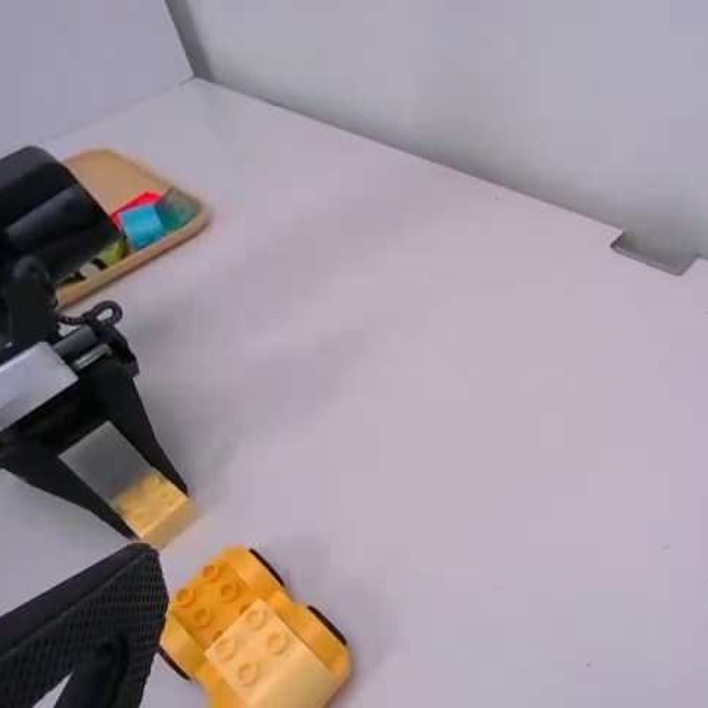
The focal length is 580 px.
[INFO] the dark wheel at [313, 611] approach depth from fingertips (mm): 125
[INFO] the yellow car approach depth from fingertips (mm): 101
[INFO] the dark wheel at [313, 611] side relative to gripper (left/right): left
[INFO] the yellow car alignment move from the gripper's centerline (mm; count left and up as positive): 79, -151
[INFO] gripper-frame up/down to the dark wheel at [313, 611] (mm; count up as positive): -155
